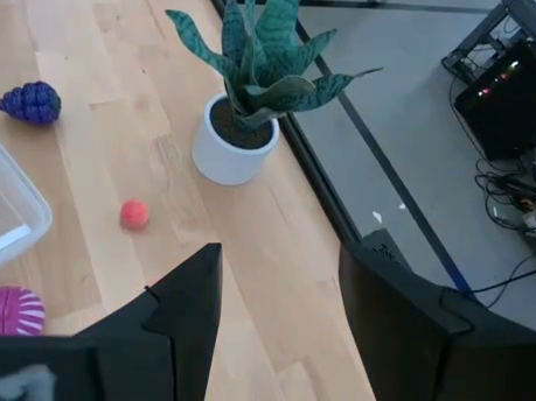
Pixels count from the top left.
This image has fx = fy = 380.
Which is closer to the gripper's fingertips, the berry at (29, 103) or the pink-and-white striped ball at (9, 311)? pink-and-white striped ball
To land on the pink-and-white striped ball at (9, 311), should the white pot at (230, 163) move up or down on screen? down
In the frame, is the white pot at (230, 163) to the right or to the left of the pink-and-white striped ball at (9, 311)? right
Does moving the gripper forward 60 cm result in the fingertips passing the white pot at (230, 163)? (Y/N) Y
